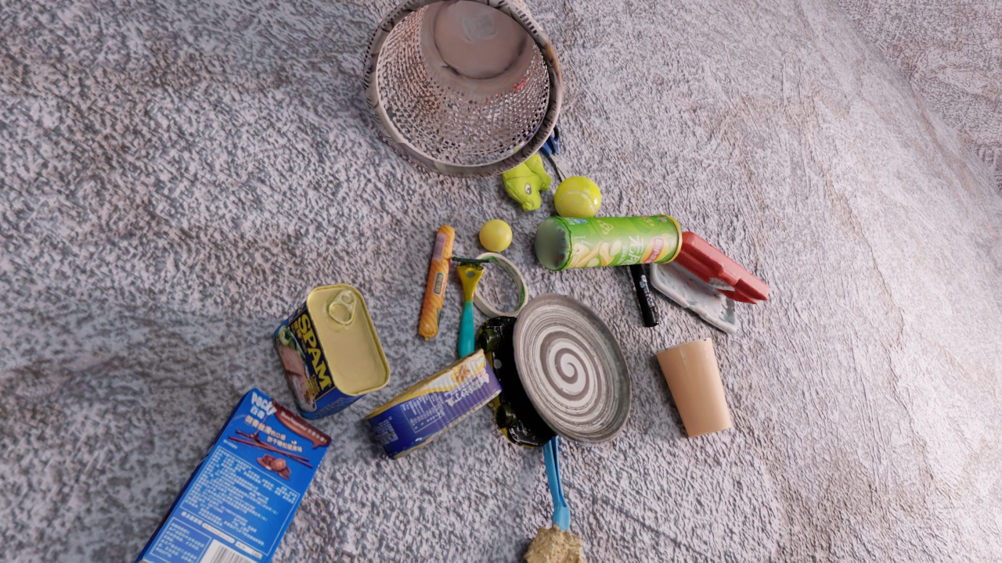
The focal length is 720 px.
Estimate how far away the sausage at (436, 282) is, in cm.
80.5
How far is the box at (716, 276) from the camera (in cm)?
110.9
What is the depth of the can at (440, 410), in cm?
70.2
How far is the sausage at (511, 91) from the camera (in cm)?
104.9
